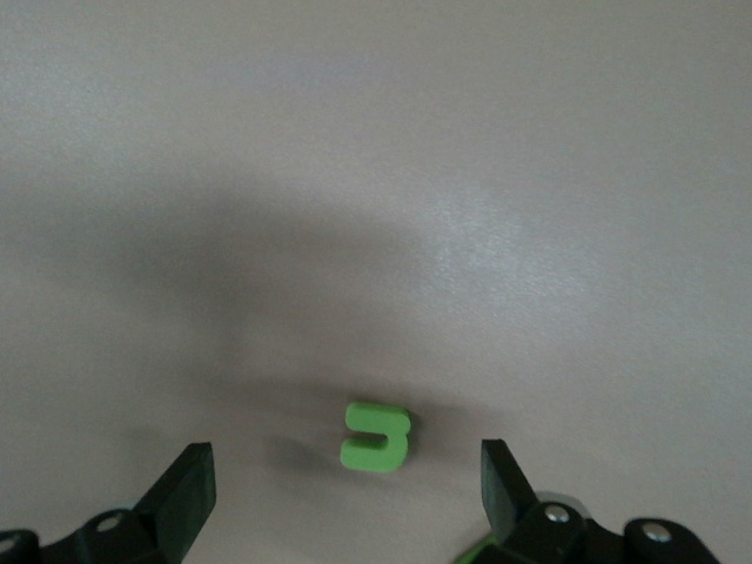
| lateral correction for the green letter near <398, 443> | right |
